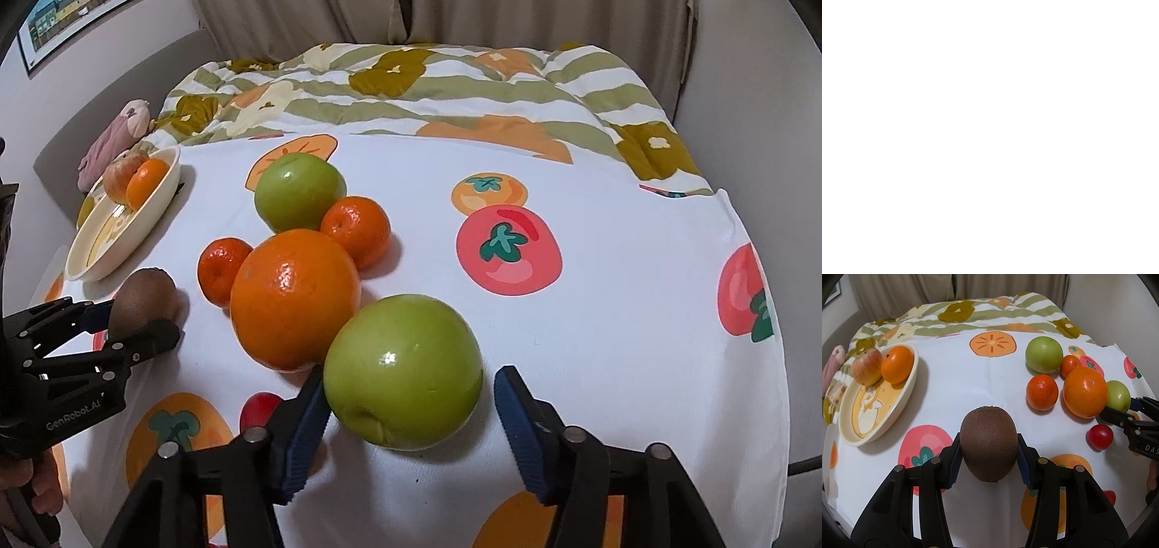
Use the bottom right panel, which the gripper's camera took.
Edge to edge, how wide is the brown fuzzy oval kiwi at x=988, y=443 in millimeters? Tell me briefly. Probably around 45 mm.
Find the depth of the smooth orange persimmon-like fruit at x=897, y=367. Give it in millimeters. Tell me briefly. Close to 139 mm.
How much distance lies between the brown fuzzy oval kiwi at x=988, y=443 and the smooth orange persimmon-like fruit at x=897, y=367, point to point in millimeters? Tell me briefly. Close to 155 mm.
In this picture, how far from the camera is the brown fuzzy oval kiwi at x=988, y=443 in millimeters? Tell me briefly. It's about 89 mm away.
